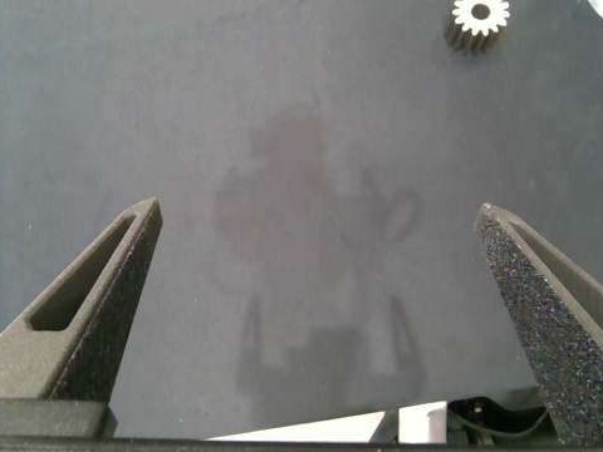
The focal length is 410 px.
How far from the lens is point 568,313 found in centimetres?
8.5

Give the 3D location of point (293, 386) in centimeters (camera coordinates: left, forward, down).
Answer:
(0.6, 30.4, 12.0)

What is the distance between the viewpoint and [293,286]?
1.046ft

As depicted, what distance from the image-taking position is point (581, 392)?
0.082m

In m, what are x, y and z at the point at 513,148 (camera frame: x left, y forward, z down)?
(-0.168, 0.329, -0.061)

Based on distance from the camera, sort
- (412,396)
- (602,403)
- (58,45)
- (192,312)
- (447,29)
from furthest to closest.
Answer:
(58,45) > (447,29) > (192,312) > (412,396) > (602,403)

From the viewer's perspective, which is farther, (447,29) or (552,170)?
(447,29)

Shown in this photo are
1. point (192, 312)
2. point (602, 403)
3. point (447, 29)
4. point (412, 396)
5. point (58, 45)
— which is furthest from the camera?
point (58, 45)

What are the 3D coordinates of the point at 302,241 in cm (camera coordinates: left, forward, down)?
(0.0, 32.5, 1.3)

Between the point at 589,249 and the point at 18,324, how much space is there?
0.358 meters

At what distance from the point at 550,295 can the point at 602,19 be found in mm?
371

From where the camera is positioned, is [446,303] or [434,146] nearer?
[446,303]

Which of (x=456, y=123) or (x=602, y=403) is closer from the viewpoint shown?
(x=602, y=403)

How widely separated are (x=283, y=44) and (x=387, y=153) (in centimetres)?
13.7

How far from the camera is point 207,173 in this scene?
34.2cm

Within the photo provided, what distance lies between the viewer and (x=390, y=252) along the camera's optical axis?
31.9 cm

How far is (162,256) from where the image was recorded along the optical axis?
0.330 meters

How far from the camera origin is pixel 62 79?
368 mm

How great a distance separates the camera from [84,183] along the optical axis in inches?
13.61

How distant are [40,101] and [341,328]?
1.107ft

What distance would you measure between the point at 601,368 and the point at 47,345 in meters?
0.101

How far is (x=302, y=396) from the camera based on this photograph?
0.302 m

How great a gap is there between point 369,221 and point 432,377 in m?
0.124
